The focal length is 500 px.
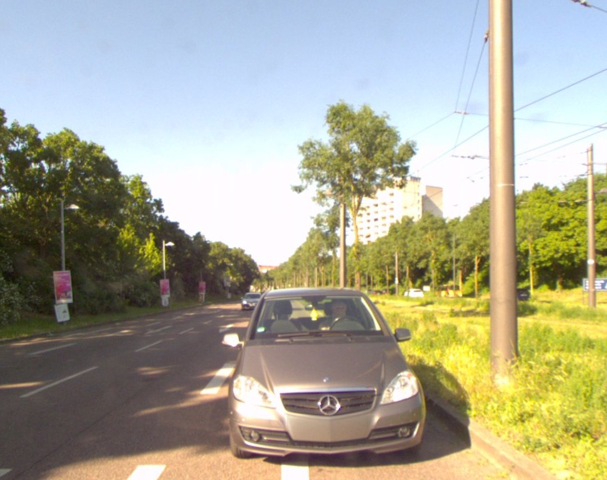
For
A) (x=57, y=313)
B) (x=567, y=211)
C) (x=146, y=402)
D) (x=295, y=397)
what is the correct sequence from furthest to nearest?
(x=567, y=211)
(x=57, y=313)
(x=146, y=402)
(x=295, y=397)

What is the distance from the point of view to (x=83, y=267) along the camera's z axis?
3734 cm

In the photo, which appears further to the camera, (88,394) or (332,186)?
(332,186)

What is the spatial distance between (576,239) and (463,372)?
4765cm

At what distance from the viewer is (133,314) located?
112ft

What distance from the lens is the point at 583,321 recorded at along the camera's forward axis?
19769 mm

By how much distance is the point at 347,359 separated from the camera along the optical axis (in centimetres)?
464

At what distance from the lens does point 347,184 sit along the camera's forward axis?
2142 cm

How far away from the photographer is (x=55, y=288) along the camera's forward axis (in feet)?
90.5

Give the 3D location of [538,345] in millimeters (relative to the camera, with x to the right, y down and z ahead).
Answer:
(4788, 2207, 10460)

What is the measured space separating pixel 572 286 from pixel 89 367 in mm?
51538

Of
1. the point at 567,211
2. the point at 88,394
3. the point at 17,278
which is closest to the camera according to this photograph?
the point at 88,394

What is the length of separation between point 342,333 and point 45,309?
26287mm

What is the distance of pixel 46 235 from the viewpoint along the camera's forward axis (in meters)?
27.2

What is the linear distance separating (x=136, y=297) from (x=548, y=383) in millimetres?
41626

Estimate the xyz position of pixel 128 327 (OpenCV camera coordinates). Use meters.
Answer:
(-9.07, 4.49, 24.63)

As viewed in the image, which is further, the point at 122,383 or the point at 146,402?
the point at 122,383

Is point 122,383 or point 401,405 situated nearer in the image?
point 401,405

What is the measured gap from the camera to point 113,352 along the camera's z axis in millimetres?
14193

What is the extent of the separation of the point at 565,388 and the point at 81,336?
63.3 feet

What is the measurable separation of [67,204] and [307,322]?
85.7ft

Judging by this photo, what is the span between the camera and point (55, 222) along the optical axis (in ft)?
97.7

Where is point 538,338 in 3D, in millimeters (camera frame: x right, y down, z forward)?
(4859, 2095, 10664)
